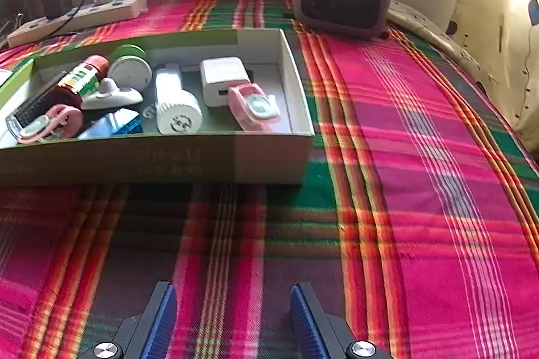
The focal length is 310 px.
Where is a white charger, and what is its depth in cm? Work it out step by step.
Pixel: (221, 78)
Edge pixels: (201, 84), (250, 79)
Apparent span = √((250 - 201)² + (84 - 79)²) = 49 px
Physical span ≈ 3.3 cm
Distance = focal length × physical span / apparent span = 310 × 3.3 / 49 = 20.9 cm
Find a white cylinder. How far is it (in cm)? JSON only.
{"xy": [175, 105], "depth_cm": 17.1}
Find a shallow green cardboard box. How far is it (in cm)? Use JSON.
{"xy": [132, 168], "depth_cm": 15.9}
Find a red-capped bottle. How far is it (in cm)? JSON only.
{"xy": [81, 72], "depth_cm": 20.3}
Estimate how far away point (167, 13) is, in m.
0.386
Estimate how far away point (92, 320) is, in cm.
12.3
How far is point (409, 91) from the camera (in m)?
0.236
